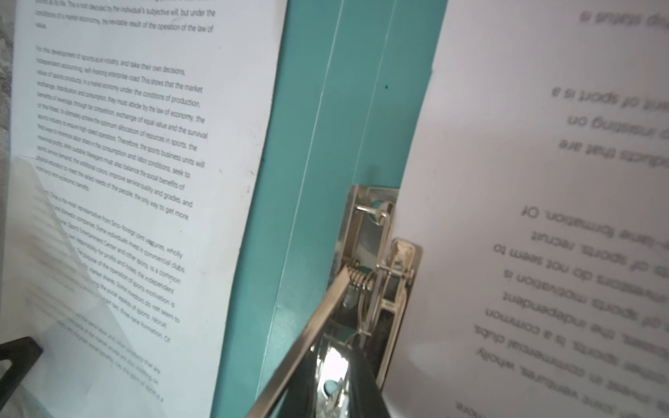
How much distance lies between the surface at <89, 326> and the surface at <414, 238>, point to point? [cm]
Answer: Around 19.9 cm.
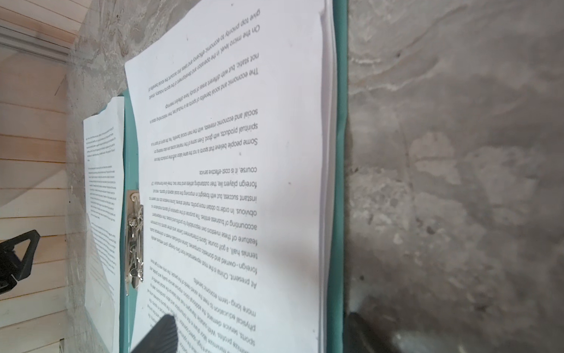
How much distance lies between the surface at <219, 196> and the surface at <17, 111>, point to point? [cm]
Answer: Around 76.0 cm.
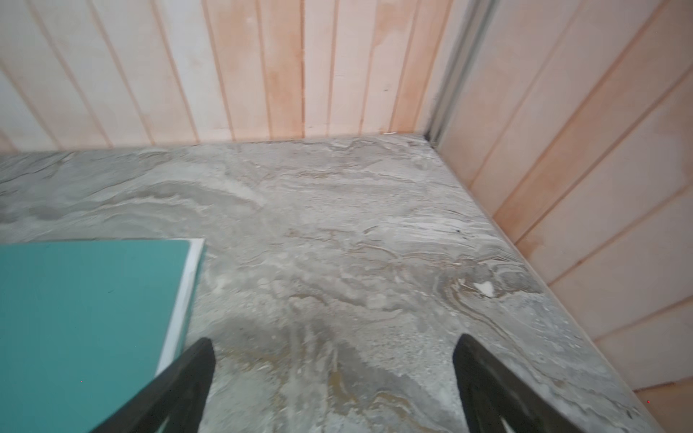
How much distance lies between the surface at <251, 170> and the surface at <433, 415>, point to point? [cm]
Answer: Around 36.0 cm.
